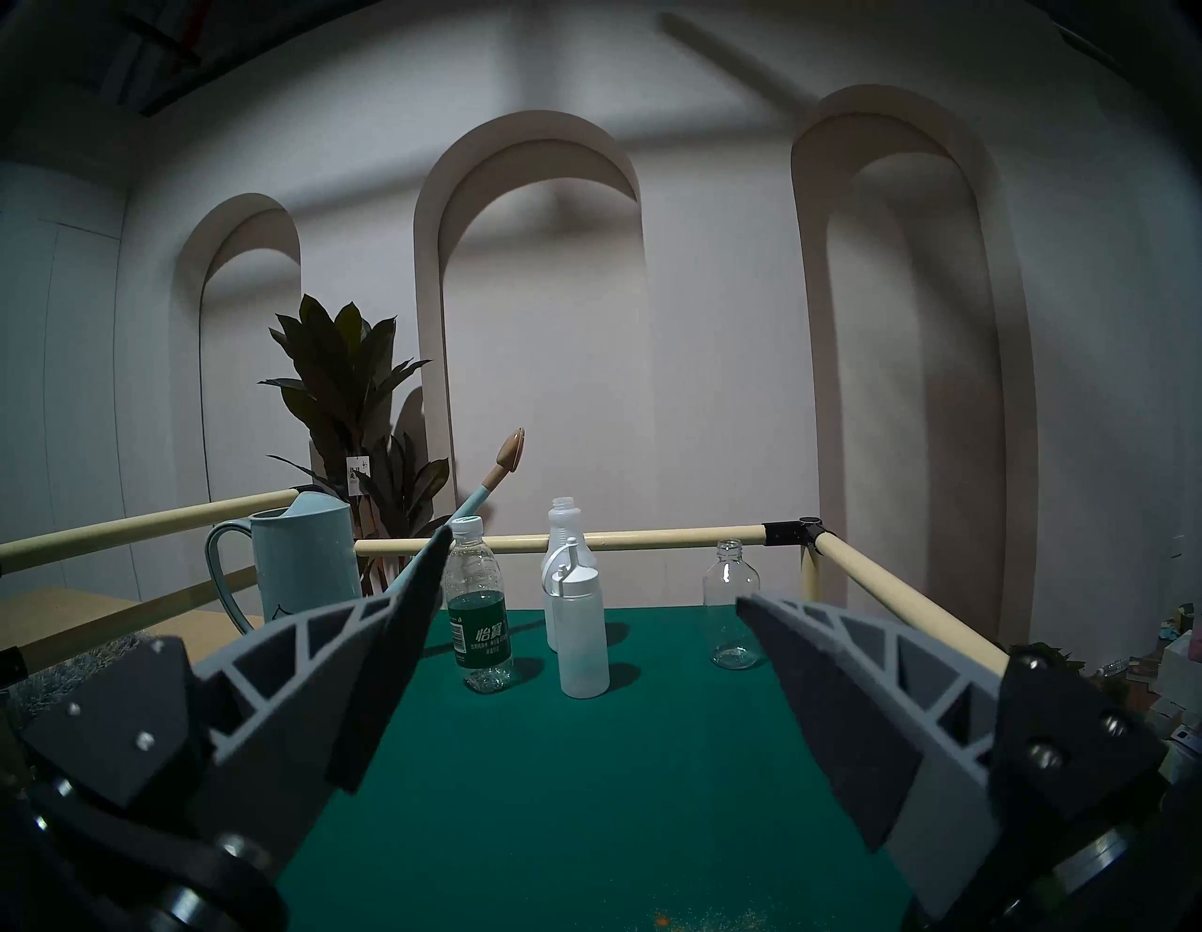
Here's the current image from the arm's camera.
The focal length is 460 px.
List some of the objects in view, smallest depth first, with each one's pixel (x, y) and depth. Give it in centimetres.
1. white plastic bottle: [576, 601]; 44.2 cm
2. light blue pitcher: [304, 559]; 46.2 cm
3. clear glass bottle: [472, 584]; 46.8 cm
4. clear glass bottle: [733, 646]; 48.8 cm
5. white plastic bottle: [564, 517]; 54.7 cm
6. green potted plant: [344, 385]; 135.2 cm

